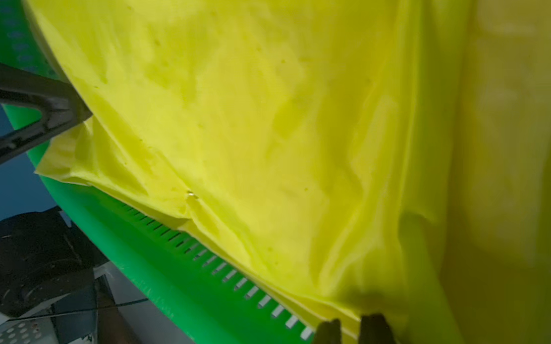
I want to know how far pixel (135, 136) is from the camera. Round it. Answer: 6 inches.
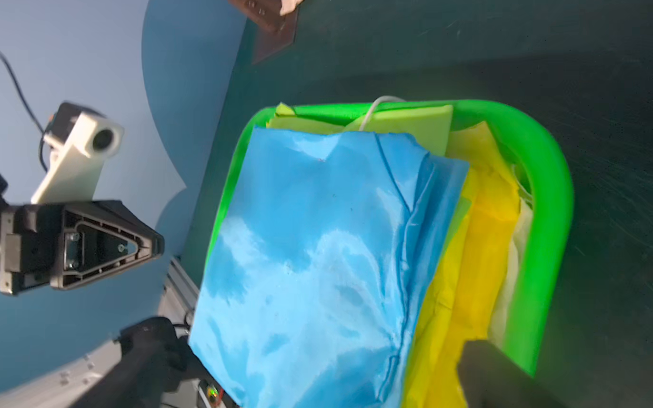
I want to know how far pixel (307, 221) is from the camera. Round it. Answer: 10 inches.
